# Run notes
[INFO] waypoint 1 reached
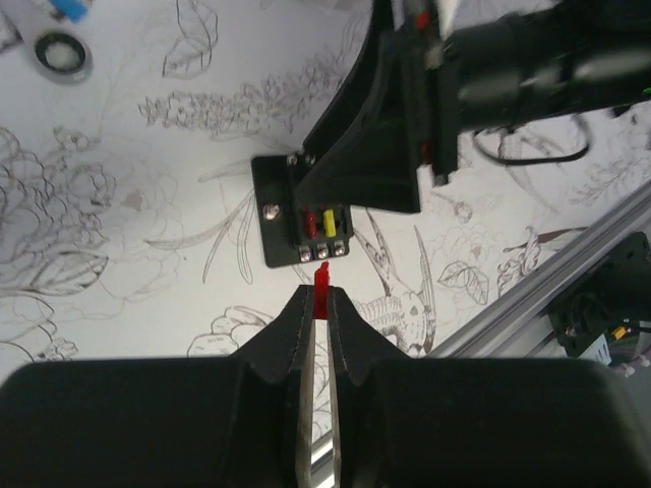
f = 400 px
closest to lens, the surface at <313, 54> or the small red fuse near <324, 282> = The small red fuse near <324, 282>
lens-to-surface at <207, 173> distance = 28.7 cm
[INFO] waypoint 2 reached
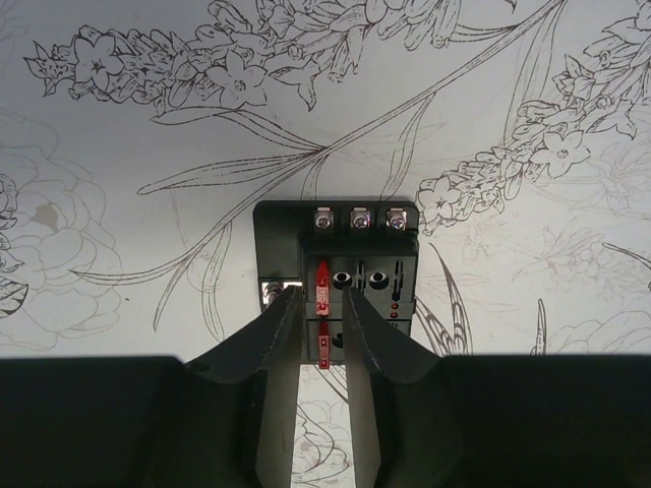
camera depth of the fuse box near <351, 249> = 16.3 cm
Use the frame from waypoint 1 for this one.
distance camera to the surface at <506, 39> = 19.4 cm
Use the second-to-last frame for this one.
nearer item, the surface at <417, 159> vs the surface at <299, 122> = The surface at <417, 159>
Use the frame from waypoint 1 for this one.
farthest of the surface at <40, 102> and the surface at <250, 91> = The surface at <250, 91>
